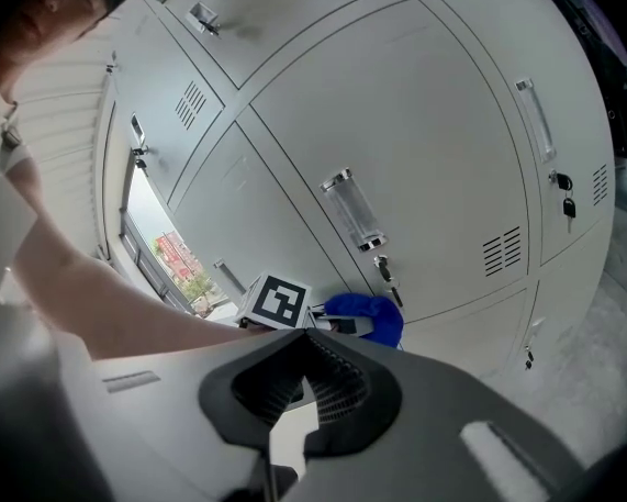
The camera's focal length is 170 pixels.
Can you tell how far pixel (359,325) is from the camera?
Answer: Roughly 22.2 cm.
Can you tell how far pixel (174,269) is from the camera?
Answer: Roughly 217.1 cm.
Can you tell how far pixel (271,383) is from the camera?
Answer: Roughly 7.1 cm.
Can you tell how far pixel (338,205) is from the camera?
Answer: Roughly 19.7 cm.
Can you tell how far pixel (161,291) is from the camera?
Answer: Roughly 221.6 cm.
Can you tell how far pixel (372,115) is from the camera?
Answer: Roughly 13.9 cm.
